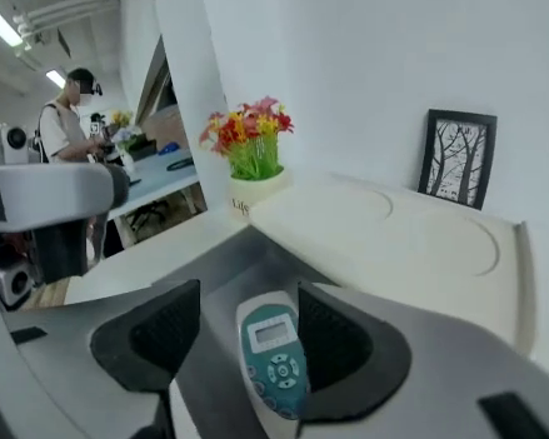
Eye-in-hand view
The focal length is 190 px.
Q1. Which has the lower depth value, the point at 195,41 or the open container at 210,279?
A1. That's the open container at 210,279.

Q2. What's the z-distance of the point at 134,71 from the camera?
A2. The point at 134,71 sits about 125.8 centimetres away.

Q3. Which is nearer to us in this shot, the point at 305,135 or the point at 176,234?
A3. The point at 176,234, it seems.

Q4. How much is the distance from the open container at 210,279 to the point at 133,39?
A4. It's about 199.7 centimetres.

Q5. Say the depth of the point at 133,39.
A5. Maybe 86.6 centimetres.

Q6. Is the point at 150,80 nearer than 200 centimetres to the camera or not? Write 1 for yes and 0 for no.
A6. 1

